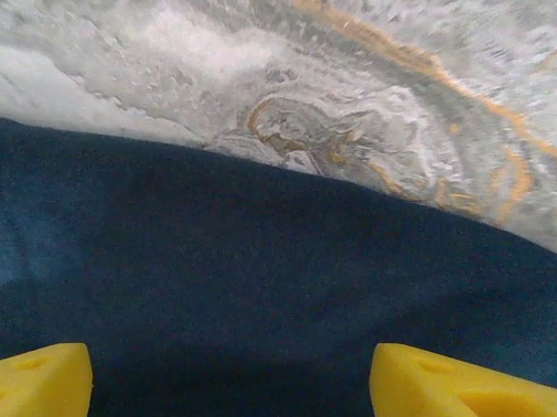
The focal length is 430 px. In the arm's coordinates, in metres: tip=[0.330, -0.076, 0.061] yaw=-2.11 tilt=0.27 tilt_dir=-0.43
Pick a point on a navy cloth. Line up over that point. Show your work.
Navy cloth: pixel (195, 238)
Spot straight below the gripper: (233, 311)
Offset right in the image ≈ -0.010 m
Offset up in the image ≈ 0.021 m
Image right, in the arm's axes = (cos(yaw), sin(yaw)) = (cos(-2.11), sin(-2.11)) = (-0.513, -0.858)
Image up, in the arm's axes = (-sin(yaw), cos(yaw)) = (0.858, -0.513)
Move = offset right × image right + offset up × image up = -0.010 × (-0.513, -0.858) + 0.021 × (0.858, -0.513) = (0.023, -0.002) m
Goal = tip + move = (0.330, -0.076) + (0.023, -0.002) = (0.353, -0.078) m
Distance to move = √(0.023² + (-0.002)²) = 0.023 m
Lined up to begin with (within 0.02 m)? 0.023 ≥ 0.02, so no
